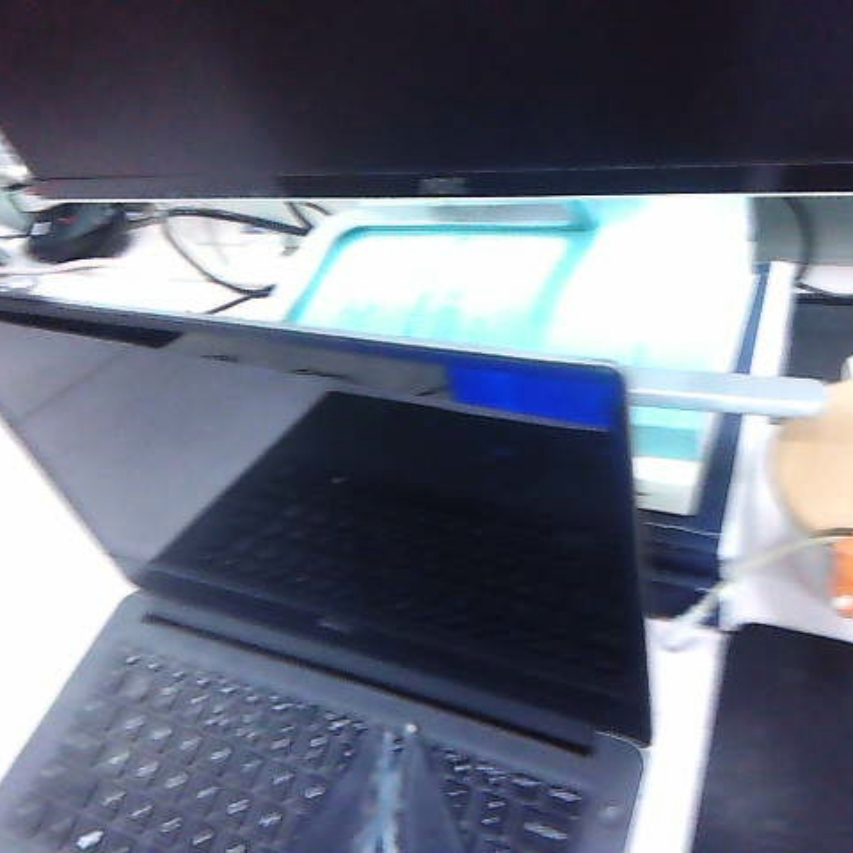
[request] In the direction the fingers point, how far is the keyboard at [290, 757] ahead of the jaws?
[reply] Still 18.9cm.
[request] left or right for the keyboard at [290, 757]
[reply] Confirmed: left.
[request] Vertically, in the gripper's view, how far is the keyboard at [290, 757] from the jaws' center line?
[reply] Approximately 26.5cm down.
